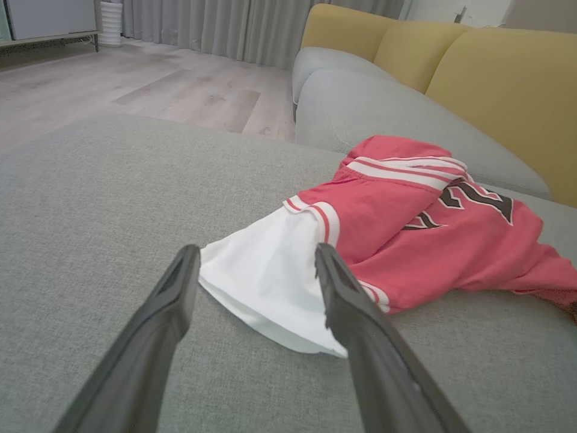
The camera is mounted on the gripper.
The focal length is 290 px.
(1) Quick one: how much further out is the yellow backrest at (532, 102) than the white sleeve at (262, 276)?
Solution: 2.3 feet
